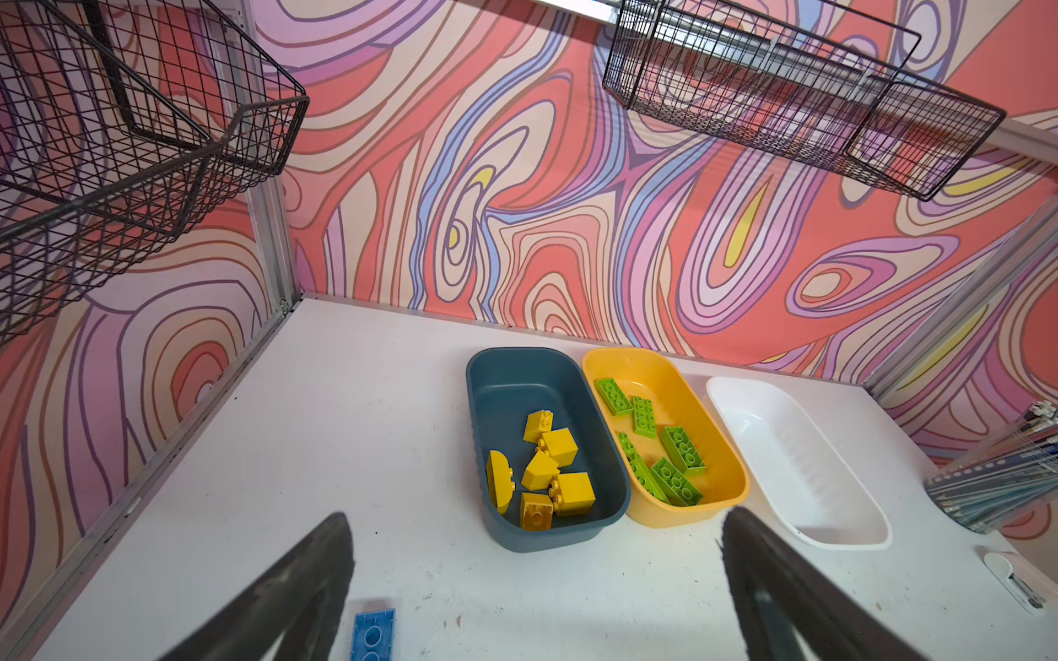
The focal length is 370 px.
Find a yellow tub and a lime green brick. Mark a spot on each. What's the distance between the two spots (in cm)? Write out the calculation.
Yellow tub: pixel (641, 370), depth ≈ 61.1 cm
Lime green brick: pixel (608, 386), depth ≈ 59.1 cm
Difference across the image ≈ 6.3 cm
Depth difference = 61.1 - 59.1 = 2.0 cm
Straight-line distance = √(difference across the image² + depth difference²) = √(6.3² + 2.0²) = 6.6 cm
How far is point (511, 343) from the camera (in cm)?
64.3
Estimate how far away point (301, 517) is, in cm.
37.2
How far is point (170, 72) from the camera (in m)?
0.380
